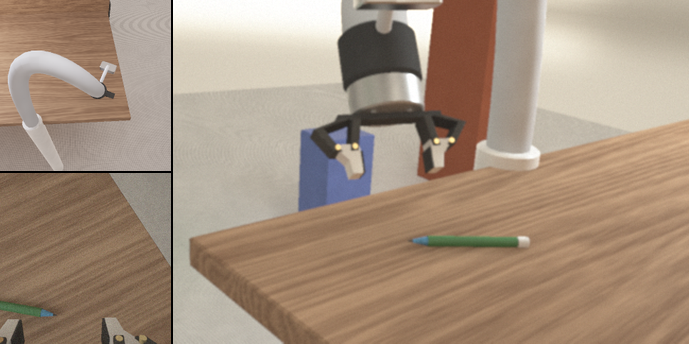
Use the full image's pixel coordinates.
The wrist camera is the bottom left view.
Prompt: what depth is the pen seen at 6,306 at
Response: The distance between the lens and the pen seen at 6,306 is 0.195 m.

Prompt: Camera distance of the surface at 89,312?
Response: From the lens, the surface at 89,312 is about 0.205 m away.

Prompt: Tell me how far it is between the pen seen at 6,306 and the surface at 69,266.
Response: The pen seen at 6,306 and the surface at 69,266 are 0.090 m apart.

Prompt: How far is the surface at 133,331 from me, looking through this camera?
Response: The camera is separated from the surface at 133,331 by 0.201 m.

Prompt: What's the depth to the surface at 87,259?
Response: The range from the camera to the surface at 87,259 is 0.220 m.

